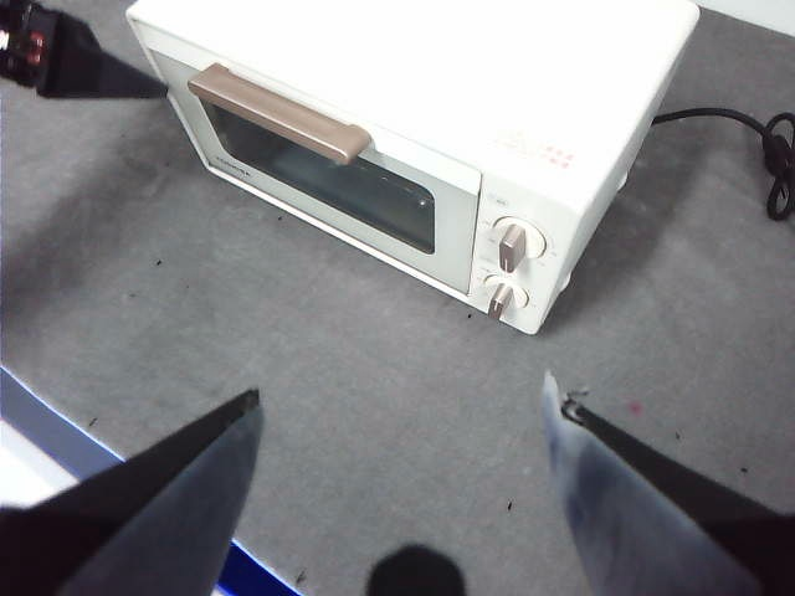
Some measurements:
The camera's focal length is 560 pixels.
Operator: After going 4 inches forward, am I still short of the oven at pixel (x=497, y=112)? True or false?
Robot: true
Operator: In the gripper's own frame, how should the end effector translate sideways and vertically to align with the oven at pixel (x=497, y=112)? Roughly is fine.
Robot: right 2 inches, up 2 inches
